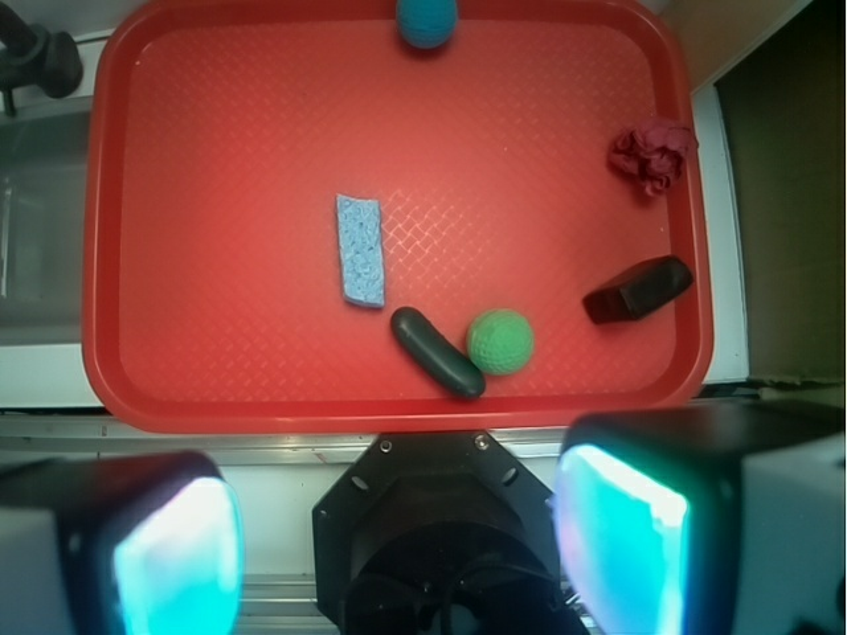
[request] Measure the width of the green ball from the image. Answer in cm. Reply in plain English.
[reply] I'd estimate 4.0 cm.
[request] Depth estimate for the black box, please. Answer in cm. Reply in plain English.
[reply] Somewhere near 25.4 cm.
